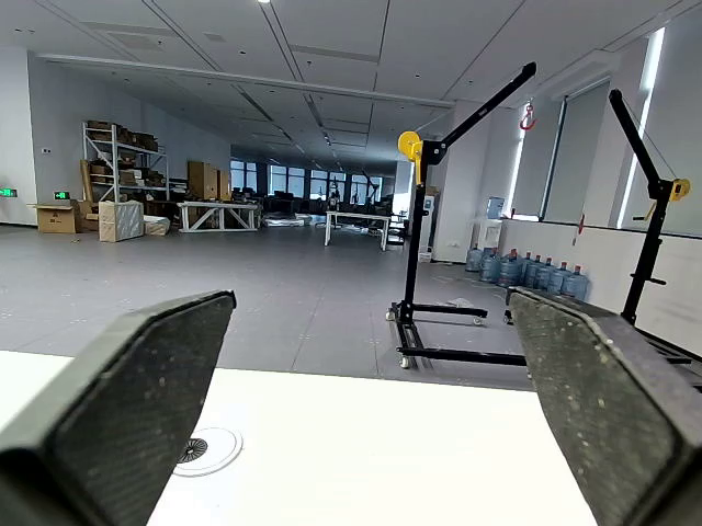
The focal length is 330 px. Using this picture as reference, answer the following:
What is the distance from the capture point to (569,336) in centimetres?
7.2

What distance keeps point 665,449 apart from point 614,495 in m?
0.016

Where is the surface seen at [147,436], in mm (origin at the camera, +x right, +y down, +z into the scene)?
(-40, 29, 62)

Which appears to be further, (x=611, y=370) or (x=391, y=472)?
(x=391, y=472)

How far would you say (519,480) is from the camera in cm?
28.2

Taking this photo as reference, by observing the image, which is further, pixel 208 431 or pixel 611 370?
pixel 208 431

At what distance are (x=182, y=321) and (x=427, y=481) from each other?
270 mm

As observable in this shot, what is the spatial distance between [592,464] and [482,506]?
0.780 feet

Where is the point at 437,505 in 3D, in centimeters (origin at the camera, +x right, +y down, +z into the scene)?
(5.5, 17.1, 25.2)

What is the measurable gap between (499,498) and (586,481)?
0.245 m

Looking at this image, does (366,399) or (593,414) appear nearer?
(593,414)

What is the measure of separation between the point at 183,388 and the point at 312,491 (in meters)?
0.228

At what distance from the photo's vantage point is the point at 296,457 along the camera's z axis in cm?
28.5

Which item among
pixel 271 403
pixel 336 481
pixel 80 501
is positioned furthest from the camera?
pixel 271 403

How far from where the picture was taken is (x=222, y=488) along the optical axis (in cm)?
25.0

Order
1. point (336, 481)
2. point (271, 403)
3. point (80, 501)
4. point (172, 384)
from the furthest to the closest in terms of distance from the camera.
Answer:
point (271, 403) → point (336, 481) → point (172, 384) → point (80, 501)

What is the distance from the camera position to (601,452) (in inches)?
2.46

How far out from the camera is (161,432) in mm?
66

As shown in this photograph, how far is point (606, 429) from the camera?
0.202 ft

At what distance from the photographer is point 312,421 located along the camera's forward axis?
1.095ft

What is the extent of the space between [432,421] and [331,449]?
114 millimetres

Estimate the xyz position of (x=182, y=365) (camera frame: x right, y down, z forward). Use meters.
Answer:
(-0.040, 0.019, 0.073)

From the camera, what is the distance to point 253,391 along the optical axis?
37.4cm
